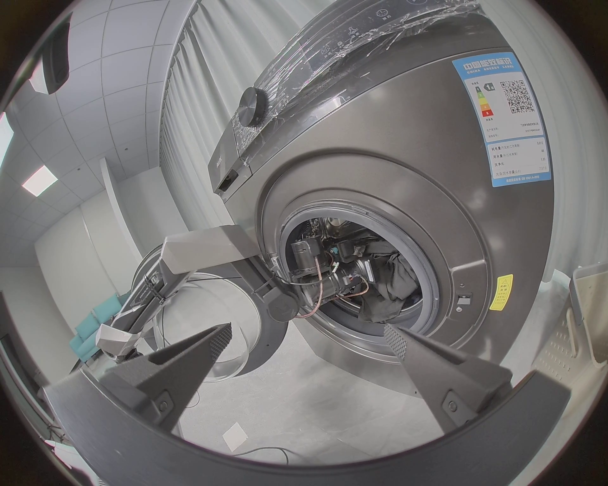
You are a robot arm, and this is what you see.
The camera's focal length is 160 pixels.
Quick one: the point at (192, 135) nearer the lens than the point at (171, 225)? yep
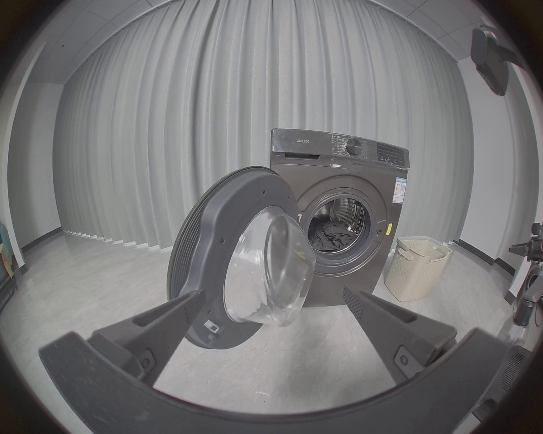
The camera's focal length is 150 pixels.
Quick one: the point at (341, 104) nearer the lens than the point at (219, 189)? nope
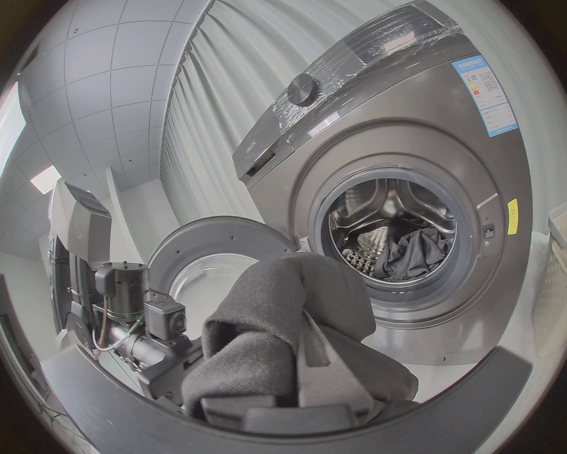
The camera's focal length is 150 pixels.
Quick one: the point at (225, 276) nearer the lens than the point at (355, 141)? nope
